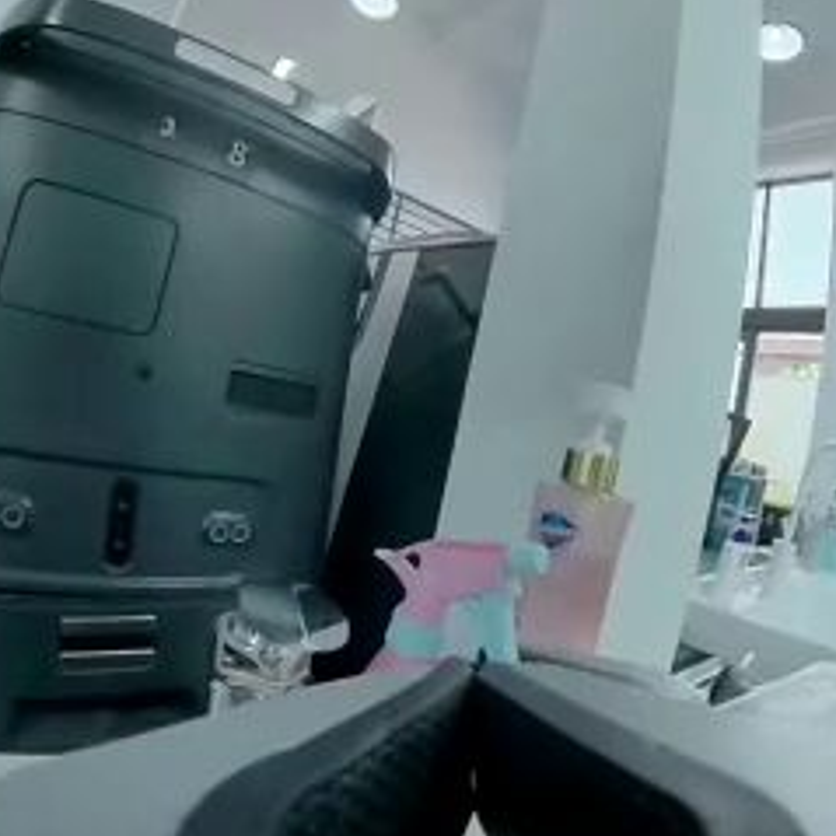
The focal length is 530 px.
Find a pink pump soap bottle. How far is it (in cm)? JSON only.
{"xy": [582, 522], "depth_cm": 33.4}
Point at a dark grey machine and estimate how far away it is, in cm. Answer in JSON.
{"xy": [117, 337], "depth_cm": 45.5}
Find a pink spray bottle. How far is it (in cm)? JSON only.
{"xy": [459, 589], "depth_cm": 24.0}
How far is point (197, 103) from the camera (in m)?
0.463
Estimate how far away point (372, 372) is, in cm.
95.8
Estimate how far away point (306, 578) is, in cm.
64.0
